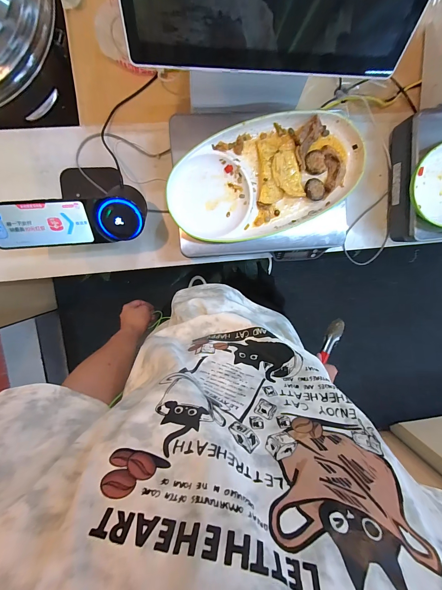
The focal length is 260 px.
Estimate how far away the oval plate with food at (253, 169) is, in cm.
48.0
